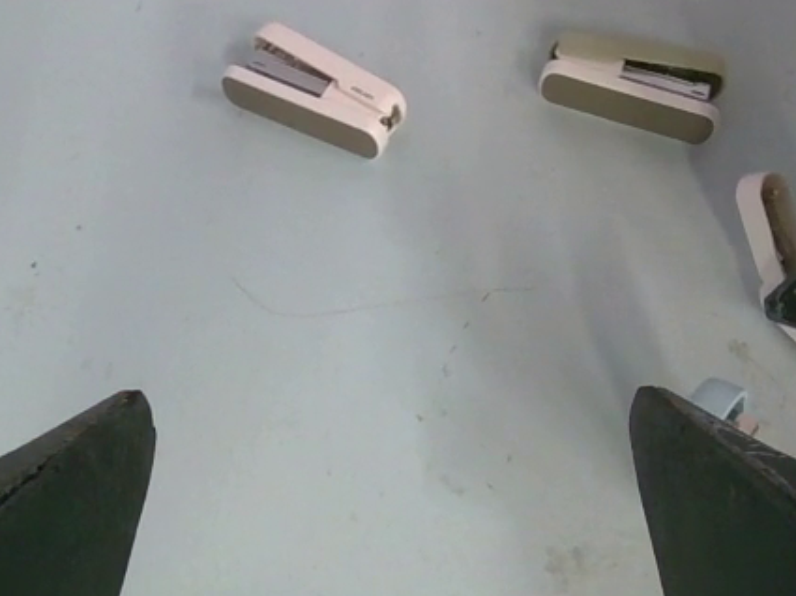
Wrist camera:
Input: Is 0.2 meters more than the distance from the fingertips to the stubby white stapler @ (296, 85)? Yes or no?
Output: no
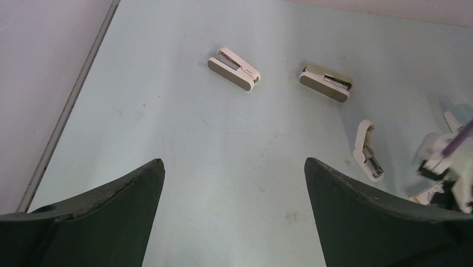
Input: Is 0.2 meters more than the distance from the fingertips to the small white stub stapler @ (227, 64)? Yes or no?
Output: no
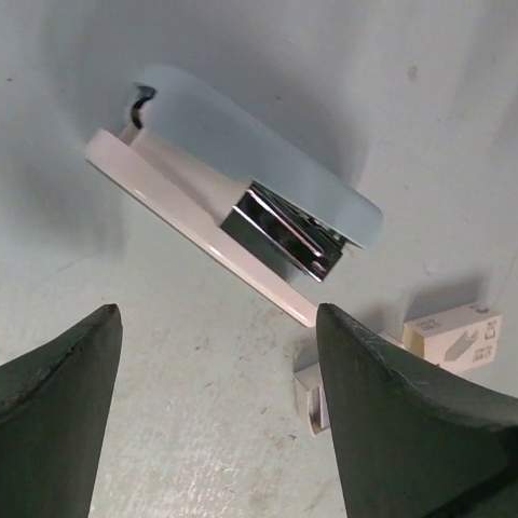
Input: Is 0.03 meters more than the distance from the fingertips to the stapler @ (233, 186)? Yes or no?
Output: no
